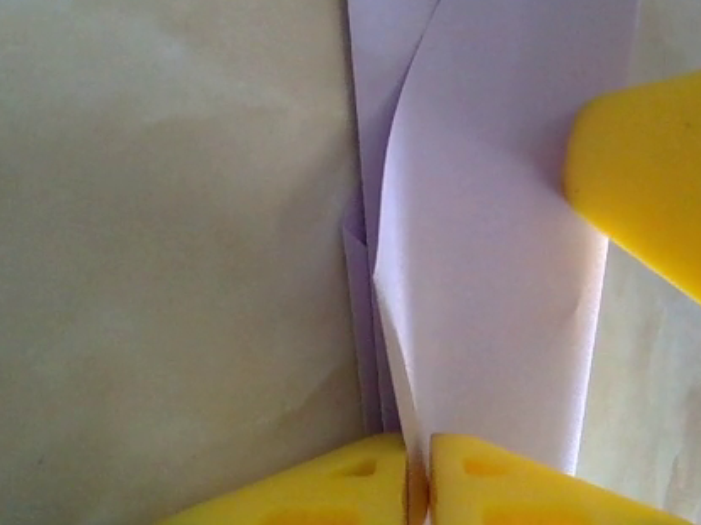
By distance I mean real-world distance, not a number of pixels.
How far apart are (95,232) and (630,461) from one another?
13.4 cm

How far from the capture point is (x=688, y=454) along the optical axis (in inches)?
6.93

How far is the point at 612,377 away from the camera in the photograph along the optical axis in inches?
5.62

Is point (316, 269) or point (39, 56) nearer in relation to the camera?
point (39, 56)

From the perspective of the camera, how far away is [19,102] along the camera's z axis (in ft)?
0.207

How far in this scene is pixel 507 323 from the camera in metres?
0.102

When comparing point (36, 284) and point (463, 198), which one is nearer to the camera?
point (36, 284)

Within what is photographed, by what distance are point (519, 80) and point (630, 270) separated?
6.6cm

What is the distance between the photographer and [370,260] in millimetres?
91

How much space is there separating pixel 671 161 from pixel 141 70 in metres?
0.059

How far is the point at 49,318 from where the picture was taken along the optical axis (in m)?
0.067

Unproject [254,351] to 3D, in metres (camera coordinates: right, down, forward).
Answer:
(-0.011, 0.011, 0.083)

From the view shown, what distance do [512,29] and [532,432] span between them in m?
0.064

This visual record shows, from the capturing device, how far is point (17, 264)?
6.5 cm

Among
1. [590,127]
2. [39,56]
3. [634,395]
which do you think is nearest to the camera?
[39,56]

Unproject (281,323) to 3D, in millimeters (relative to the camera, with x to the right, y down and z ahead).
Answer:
(-8, 8, 85)

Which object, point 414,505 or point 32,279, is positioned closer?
point 32,279

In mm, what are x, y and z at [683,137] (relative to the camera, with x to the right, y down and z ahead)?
(38, -14, 71)

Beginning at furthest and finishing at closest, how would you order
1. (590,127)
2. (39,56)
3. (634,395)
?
(634,395) > (590,127) > (39,56)

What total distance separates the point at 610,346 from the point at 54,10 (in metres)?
0.122

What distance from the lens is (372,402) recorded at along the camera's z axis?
0.316ft

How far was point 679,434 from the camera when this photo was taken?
17.1cm

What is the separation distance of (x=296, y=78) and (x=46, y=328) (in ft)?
0.129
